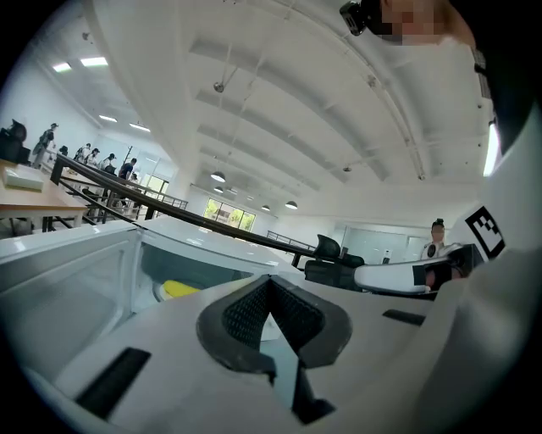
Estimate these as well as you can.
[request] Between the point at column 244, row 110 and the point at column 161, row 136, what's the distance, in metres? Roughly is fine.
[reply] 2.32
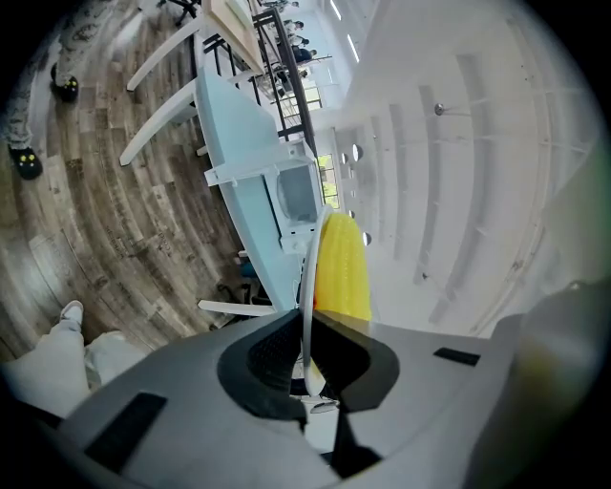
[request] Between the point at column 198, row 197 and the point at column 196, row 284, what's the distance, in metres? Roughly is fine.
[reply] 0.72
